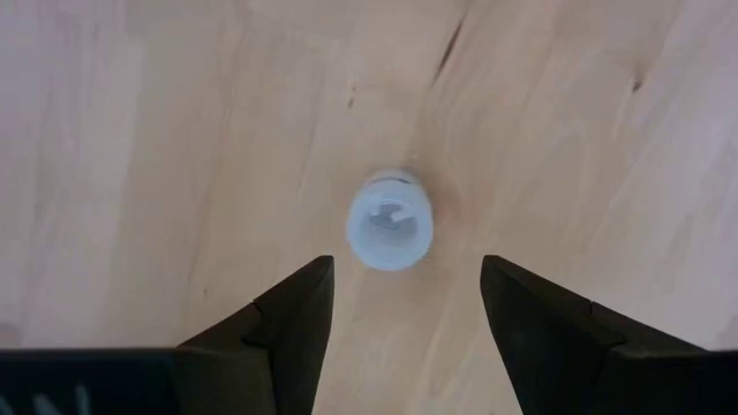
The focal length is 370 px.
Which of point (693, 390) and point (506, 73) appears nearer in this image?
point (693, 390)

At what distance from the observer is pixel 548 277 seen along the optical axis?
0.197 m

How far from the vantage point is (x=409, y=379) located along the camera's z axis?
0.217m

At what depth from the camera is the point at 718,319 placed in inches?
7.70

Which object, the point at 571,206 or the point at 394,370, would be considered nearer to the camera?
the point at 571,206

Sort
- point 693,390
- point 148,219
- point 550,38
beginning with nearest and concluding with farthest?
point 693,390 < point 550,38 < point 148,219

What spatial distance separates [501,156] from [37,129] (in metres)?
0.246

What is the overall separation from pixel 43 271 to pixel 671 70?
1.154ft

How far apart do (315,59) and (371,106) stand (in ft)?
0.116

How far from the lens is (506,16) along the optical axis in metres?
0.170

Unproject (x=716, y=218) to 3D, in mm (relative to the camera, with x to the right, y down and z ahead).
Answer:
(171, 3, 184)

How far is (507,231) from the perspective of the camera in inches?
7.59

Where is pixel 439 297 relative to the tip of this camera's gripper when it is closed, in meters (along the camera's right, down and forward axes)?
(0.027, 0.028, 0.095)

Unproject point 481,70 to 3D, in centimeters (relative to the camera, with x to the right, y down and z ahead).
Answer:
(5.2, -6.7, 17.6)

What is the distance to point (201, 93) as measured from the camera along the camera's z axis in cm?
18.9

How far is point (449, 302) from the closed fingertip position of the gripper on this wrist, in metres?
0.105

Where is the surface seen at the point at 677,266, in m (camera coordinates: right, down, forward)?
(0.157, 0.028, 0.191)

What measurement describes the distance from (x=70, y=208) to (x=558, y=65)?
0.268m

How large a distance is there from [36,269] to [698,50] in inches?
14.45

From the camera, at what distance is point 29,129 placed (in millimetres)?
200

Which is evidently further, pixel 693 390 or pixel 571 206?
pixel 571 206

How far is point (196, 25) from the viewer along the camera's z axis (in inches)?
7.14

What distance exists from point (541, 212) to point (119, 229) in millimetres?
230

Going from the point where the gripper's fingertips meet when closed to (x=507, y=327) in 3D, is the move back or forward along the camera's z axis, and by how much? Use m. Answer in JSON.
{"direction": "back", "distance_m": 0.020}

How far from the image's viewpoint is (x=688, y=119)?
0.174 metres

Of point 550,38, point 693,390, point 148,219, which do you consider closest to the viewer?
point 693,390

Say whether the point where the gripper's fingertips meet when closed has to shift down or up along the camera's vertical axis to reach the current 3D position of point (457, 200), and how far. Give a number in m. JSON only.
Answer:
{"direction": "up", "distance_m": 0.025}
